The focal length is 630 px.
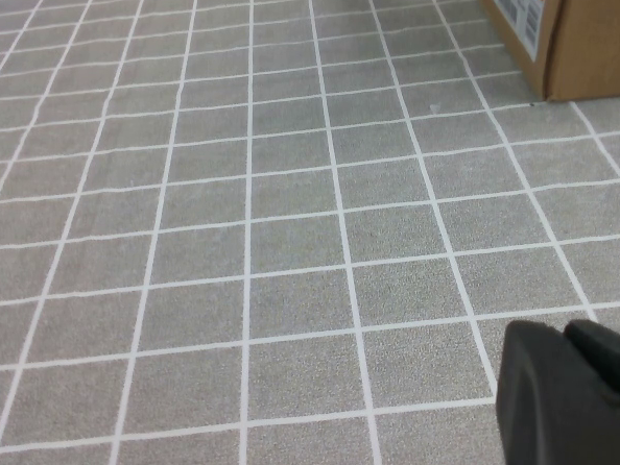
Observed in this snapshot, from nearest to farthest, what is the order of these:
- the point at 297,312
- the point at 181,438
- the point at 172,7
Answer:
the point at 181,438 < the point at 297,312 < the point at 172,7

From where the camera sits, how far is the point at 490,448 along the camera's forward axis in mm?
229

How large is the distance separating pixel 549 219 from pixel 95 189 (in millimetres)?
246

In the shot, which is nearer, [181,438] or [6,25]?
[181,438]

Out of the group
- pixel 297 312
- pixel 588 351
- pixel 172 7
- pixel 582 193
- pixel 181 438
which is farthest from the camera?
pixel 172 7

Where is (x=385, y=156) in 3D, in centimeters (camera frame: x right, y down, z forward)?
(4.3, -4.3, 36.1)

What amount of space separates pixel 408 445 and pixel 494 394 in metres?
0.039

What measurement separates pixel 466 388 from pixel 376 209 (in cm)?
11.3

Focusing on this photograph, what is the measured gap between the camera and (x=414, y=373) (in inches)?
10.04

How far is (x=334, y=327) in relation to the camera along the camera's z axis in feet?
0.904

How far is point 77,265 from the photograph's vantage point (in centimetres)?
32.0

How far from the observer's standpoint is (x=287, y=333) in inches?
10.85

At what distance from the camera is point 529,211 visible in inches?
12.50

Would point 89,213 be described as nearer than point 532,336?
No

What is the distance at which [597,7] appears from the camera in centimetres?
34.6

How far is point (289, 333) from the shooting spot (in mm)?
275

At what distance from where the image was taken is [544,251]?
297 mm

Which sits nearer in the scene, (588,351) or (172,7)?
(588,351)

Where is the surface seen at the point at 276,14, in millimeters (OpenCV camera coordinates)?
(-27, -175, 510)

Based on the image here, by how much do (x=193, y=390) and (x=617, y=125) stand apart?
274 mm

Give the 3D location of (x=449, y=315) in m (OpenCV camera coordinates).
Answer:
(0.060, 0.036, 0.275)

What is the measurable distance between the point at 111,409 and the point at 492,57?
326 millimetres

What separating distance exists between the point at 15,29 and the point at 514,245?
1.473 feet
